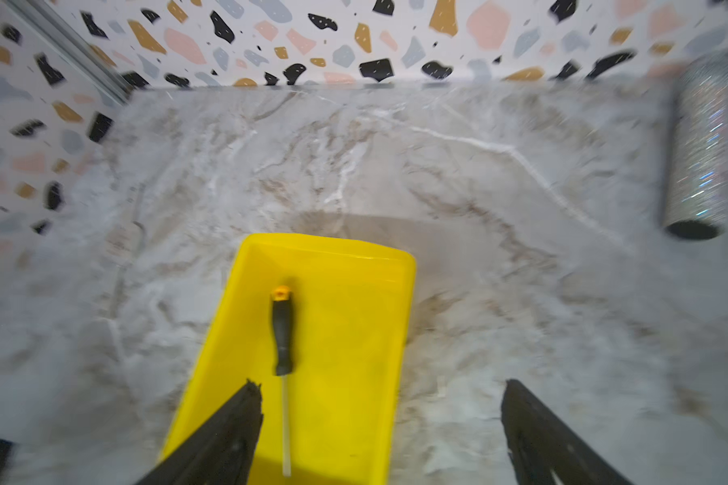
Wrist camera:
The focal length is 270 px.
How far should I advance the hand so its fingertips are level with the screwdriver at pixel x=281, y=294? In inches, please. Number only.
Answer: 7.4
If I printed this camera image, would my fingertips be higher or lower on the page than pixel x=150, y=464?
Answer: higher
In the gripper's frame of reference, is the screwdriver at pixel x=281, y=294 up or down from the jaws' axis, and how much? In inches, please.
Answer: 4.0 down
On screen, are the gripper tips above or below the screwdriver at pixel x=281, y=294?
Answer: below
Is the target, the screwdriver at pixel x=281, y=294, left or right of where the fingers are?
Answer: left
